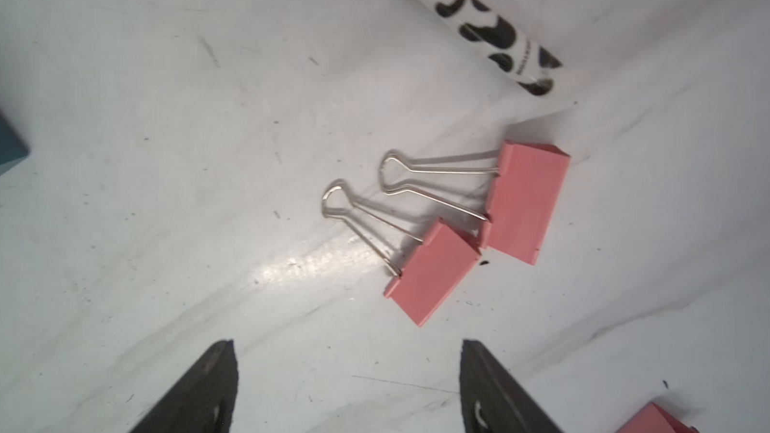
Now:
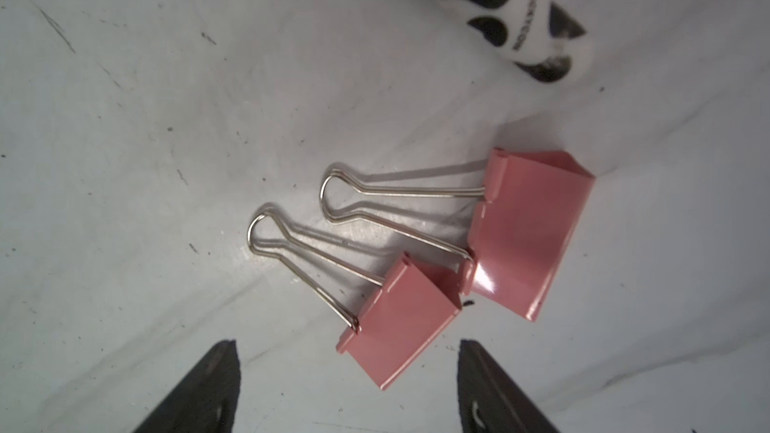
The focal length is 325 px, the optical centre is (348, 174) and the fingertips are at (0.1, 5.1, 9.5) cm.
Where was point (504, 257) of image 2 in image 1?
[513, 220]
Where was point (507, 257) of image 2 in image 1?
[514, 219]
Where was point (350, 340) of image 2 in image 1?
[395, 287]
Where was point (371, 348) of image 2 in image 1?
[411, 294]
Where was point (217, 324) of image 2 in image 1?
[285, 281]
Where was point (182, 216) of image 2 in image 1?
[273, 188]
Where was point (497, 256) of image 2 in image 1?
[508, 219]
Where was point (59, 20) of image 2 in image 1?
[213, 46]
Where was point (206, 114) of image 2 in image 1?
[303, 112]
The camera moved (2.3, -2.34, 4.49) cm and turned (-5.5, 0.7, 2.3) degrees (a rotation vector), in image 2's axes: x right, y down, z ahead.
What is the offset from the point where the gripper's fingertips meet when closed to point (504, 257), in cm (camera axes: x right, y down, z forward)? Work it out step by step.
Same point in image 1: (513, 220)
Lens distortion: small
Without the rotation = (513, 220) rotated by (5.5, -0.7, -2.3) degrees = (508, 182)
Shift in y = 182 - 257 = -75 px
Pixels from centre = 182 - 174 = 8 px
Depth = (focal length * move down - pixels from centre * move ahead) / shift = (325 * (-2.34) - 8 * 4.49) / (-75) = (-760.5 - 35.92) / (-75) = -796.42 / (-75) = 10.6 cm
Right of the camera ~ 5.1 cm
Down from the camera ~ 2.5 cm
From the fingertips = (right, down, depth) - fingertips = (5.1, 2.5, 10.6) - (0.1, 5.1, 9.5) = (5.0, -2.6, 1.1) cm
Between the fingers? no
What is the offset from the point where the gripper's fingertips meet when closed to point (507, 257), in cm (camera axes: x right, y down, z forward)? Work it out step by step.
Same point in image 1: (514, 219)
Lens distortion: small
Without the rotation = (514, 219) rotated by (5.5, -0.7, -2.3) degrees = (509, 181)
Shift in y = 181 - 257 = -76 px
Pixels from centre = 181 - 174 = 7 px
Depth = (focal length * move down - pixels from centre * move ahead) / shift = (325 * (-2.34) - 7 * 4.49) / (-76) = (-760.5 - 31.43) / (-76) = -791.93 / (-76) = 10.4 cm
Right of the camera ~ 5.1 cm
Down from the camera ~ 2.5 cm
From the fingertips = (right, down, depth) - fingertips = (5.1, 2.5, 10.4) - (0.1, 5.1, 9.5) = (5.0, -2.6, 0.9) cm
Between the fingers? no
